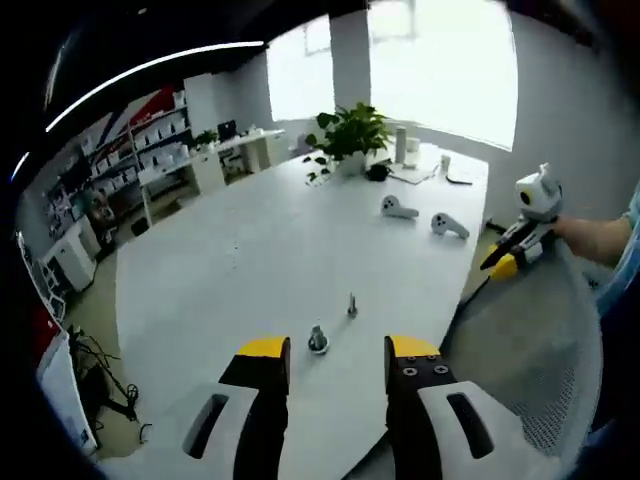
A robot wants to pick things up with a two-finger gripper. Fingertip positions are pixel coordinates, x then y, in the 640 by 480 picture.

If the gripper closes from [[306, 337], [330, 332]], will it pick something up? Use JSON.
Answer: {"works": true}

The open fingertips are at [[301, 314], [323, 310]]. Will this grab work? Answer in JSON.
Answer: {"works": false, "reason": "misses"}

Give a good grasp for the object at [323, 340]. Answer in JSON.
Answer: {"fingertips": [[302, 335], [337, 339]]}

